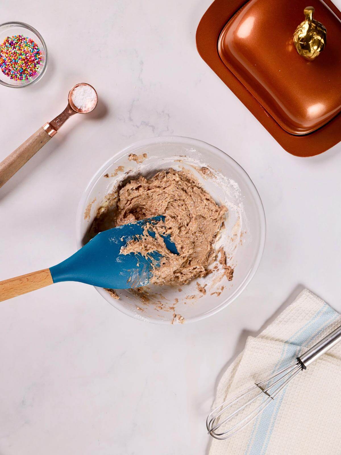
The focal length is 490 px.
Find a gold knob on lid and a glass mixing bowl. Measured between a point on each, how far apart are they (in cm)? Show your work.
Gold knob on lid: at (309, 36), depth: about 41.5 cm
Glass mixing bowl: at (231, 235), depth: about 47.0 cm
Gap in the image plane: about 18.1 cm
Depth gap = 47.0 - 41.5 = 5.5 cm
Distance = sqrt(gap in the image plane^2 + depth gap^2) = sqrt(18.1^2 + 5.5^2) = 18.9 cm
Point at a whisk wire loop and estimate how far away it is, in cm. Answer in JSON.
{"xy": [243, 394], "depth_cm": 48.0}
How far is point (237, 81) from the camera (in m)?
0.47
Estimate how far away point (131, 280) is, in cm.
43.2
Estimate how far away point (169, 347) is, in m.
0.49
